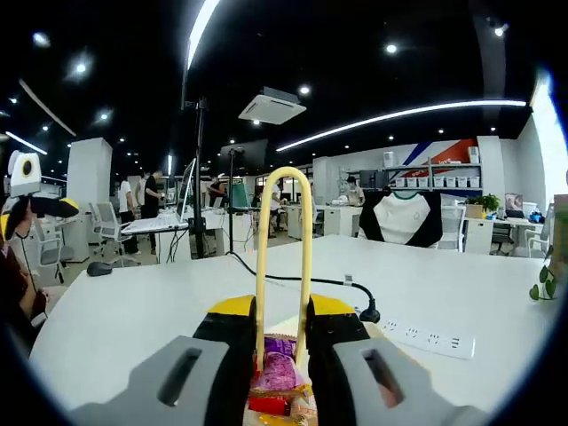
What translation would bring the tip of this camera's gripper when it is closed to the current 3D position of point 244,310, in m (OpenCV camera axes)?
(-0.030, -0.006, -0.045)

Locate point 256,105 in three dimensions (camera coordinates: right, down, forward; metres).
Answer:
(-0.412, -1.743, 2.672)

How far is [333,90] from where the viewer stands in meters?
2.678

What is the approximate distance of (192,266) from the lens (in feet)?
1.701

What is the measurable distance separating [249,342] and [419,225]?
918 millimetres

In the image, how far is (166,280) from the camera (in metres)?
0.401

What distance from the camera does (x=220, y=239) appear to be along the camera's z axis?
81.84 inches

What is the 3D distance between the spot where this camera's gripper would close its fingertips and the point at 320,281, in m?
0.237

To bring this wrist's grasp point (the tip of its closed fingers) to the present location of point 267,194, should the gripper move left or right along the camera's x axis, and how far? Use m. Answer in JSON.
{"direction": "left", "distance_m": 0.019}

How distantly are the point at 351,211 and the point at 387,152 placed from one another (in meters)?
2.360

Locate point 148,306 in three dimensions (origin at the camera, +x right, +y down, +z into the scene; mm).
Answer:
(-266, 189, 265)

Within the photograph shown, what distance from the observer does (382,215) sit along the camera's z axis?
87.9cm

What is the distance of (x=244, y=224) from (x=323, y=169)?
454.2 cm

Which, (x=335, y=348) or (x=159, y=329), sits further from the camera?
(x=159, y=329)

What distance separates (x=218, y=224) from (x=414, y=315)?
204.5 cm

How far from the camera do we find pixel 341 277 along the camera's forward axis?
448 millimetres

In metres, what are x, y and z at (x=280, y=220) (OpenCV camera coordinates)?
(-0.059, 0.230, 5.024)

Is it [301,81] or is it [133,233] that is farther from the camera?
[301,81]

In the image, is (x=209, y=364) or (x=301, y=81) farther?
(x=301, y=81)

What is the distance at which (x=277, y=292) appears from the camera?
384 mm

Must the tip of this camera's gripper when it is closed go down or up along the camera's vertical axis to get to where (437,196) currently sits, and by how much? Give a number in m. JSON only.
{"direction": "up", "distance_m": 0.129}

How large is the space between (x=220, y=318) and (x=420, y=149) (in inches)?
213.42

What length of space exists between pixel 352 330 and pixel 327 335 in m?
0.011

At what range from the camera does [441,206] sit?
2.122 feet

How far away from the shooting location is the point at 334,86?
2.539 metres

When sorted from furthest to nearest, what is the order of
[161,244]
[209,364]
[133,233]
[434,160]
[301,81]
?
1. [434,160]
2. [301,81]
3. [161,244]
4. [133,233]
5. [209,364]

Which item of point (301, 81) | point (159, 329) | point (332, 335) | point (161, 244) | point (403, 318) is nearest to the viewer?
point (332, 335)
